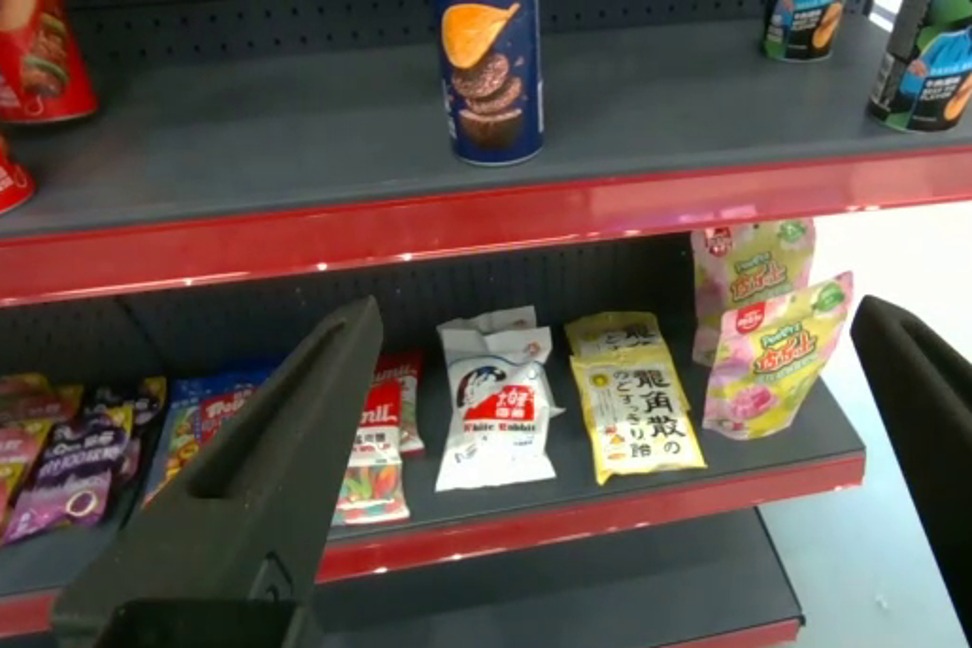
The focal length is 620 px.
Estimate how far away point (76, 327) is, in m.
0.797
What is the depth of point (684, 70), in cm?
54.5
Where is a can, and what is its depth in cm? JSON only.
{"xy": [489, 27], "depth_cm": 35.5}
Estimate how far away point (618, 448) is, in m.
0.749
